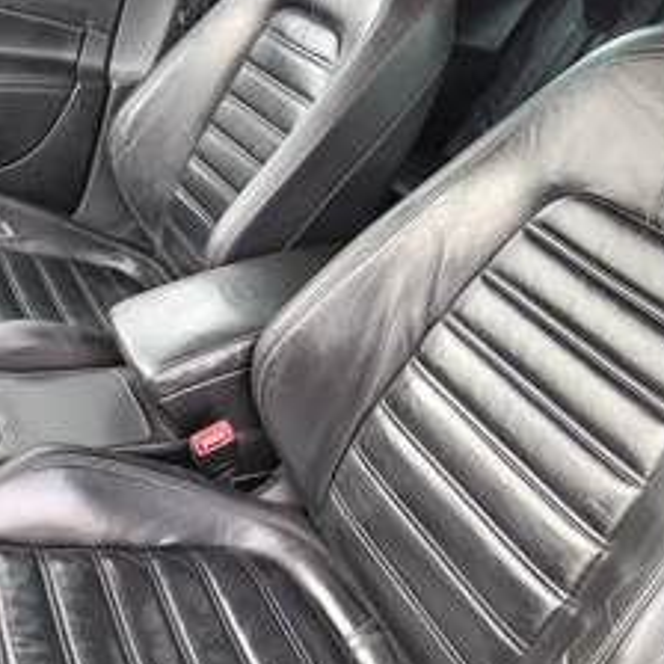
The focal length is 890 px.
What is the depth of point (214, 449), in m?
1.087
